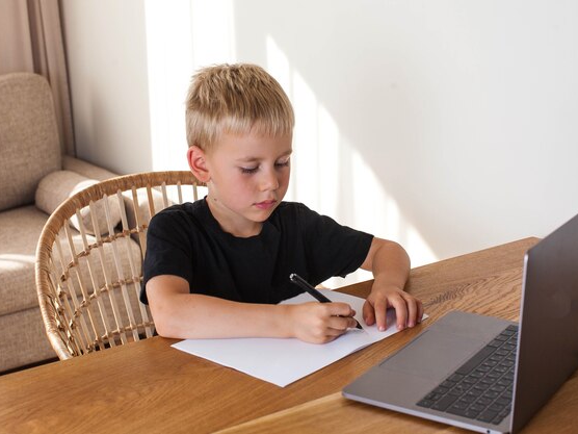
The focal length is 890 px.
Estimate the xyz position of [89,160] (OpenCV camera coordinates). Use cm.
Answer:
(-82, -23, 364)

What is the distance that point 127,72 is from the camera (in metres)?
3.17

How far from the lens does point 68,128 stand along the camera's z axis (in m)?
3.66

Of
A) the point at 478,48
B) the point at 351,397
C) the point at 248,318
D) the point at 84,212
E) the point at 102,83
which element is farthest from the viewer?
the point at 102,83

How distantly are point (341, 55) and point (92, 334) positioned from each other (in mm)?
1240

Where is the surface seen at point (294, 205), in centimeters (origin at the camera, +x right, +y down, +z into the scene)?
(1, -2, 162)

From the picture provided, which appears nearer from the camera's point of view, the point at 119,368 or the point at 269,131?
the point at 119,368

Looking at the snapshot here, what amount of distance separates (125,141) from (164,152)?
0.36 m

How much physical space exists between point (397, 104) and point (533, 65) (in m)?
0.40

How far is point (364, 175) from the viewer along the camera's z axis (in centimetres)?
211

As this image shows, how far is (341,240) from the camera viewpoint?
5.24ft

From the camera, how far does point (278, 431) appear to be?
0.97 metres

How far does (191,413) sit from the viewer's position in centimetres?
104

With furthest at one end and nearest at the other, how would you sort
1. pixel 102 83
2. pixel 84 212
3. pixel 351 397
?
pixel 102 83 > pixel 84 212 > pixel 351 397

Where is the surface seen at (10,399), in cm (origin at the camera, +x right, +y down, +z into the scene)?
(-34, 22, 109)

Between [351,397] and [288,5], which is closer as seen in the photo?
[351,397]

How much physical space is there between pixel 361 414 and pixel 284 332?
253 mm

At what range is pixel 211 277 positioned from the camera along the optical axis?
150 cm

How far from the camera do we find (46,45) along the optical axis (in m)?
3.54

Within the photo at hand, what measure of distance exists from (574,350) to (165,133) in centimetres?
207

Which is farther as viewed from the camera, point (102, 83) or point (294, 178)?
point (102, 83)

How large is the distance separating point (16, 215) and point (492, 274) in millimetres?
2110

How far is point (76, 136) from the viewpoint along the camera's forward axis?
373cm
